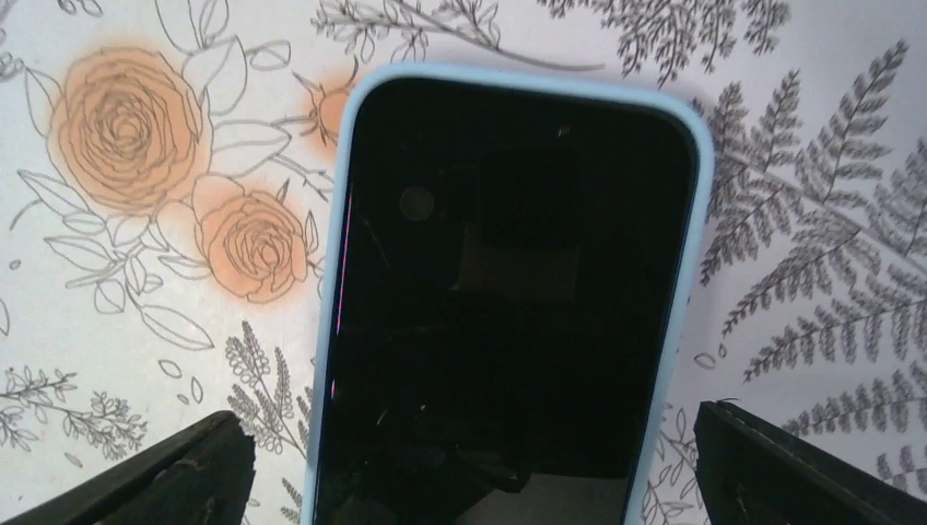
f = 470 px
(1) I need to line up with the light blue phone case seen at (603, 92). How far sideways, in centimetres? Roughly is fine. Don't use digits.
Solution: right by three centimetres
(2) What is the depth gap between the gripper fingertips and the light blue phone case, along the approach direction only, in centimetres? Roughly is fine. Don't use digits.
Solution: three centimetres
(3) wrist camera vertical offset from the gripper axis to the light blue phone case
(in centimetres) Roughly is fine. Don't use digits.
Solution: up by six centimetres
